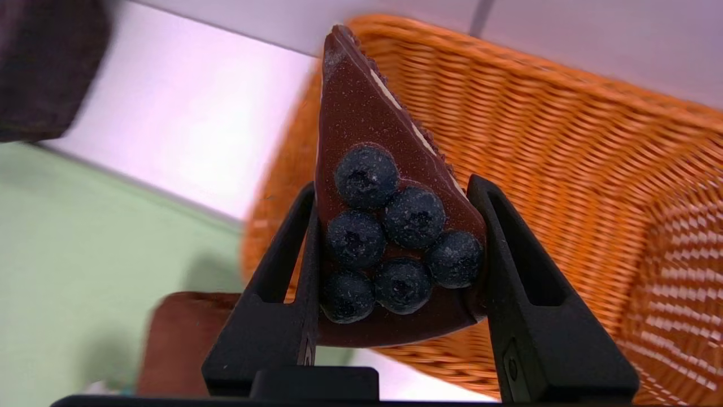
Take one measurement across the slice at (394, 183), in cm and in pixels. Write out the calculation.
Real size ≈ 4.4 cm
Opposite edges: (315, 186), (456, 182)
Size in the image = √((456 − 315)² + (186 − 182)²) = 141 px
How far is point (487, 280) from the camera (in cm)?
10.8
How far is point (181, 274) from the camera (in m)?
0.30
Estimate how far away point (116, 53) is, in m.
0.35
